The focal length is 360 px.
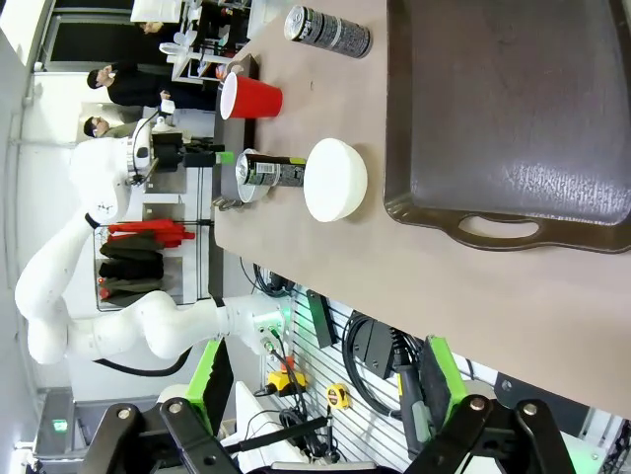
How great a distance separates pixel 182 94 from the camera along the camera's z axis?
9.712 feet

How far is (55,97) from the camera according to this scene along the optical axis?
288.4cm

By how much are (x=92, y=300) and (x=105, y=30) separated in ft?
10.267

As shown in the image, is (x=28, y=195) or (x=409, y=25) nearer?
(x=409, y=25)

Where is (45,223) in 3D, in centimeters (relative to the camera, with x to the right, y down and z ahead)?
(-290.8, -22.5, 305.9)

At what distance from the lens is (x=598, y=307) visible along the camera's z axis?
8.66 inches

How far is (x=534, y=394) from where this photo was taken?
379 millimetres

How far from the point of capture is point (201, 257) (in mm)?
4109

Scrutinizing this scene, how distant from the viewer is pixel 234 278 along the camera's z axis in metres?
3.725

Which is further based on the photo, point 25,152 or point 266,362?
point 25,152

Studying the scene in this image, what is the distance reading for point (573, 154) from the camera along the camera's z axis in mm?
232

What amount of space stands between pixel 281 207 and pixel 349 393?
437mm

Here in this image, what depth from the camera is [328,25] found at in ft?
1.324

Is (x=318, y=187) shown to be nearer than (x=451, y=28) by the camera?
No

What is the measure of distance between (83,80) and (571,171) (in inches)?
168.46

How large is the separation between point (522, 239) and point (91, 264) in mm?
4236

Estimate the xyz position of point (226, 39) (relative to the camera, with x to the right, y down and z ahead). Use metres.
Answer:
(-0.754, -1.710, 2.589)

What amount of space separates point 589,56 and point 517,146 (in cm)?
11.1

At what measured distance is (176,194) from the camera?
384.2 cm

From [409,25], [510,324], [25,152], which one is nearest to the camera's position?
[510,324]

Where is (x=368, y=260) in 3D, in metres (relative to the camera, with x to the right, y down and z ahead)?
(0.070, 0.021, 0.475)

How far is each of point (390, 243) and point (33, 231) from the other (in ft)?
13.280

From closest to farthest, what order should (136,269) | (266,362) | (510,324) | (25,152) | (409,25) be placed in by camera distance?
(510,324), (409,25), (266,362), (25,152), (136,269)
